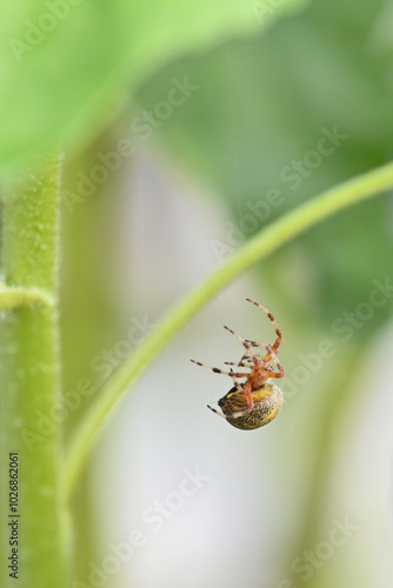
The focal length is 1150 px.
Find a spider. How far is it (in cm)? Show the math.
Position in the image: (255, 385)
Edge pixels: (244, 428), (266, 308)
Span in pixels = sqrt((266 - 244)^2 + (428 - 308)^2) = 122 px
Real span ≈ 2.4 cm
Depth = focal length * real span / span in pixels = 1150 * 2.4 / 122 = 22.6 cm
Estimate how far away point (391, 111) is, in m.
0.245
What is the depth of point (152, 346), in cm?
17.4
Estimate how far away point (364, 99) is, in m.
0.247
